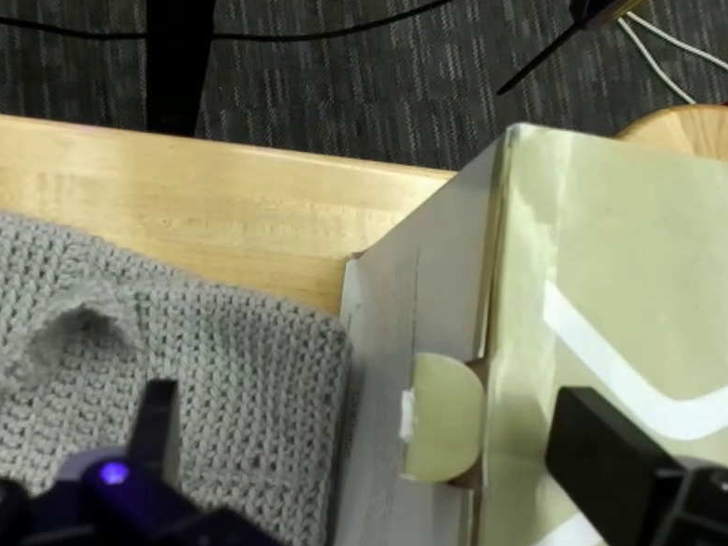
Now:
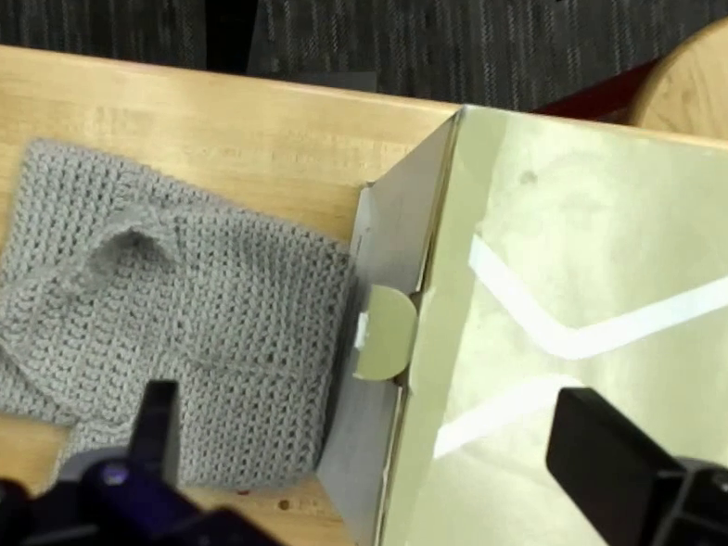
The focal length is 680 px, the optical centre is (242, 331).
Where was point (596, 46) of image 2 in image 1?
hidden
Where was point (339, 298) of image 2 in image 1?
[337, 384]
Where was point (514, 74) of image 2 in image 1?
hidden
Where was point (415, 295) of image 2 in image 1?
[477, 362]
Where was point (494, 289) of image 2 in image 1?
[580, 352]
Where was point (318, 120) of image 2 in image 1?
[294, 187]
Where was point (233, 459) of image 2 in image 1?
out of view
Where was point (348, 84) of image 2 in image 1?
hidden
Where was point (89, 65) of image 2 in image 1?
[29, 127]
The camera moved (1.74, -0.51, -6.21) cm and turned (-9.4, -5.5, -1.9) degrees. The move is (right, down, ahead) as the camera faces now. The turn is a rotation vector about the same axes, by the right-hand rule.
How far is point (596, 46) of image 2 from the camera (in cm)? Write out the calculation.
In image 1: hidden, so can't triangulate
Depth by eye: about 131.7 cm
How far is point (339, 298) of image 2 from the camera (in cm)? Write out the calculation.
In image 1: (337, 384)
Lens distortion: small
With the camera's turn undone = (337, 384) rotated by (9.4, 5.5, 1.9) degrees = (405, 276)
Disparity in x = 405 - 339 = 66 px
Pixels from centre = 405 - 242 = 163 px
Depth = (focal length * move right - pixels from centre * move ahead) / disparity = (680 * 1.74 - 163 * (-6.21)) / 66 = (1183.2 - (-1012.23)) / 66 = 2195.43 / 66 = 33.3 cm
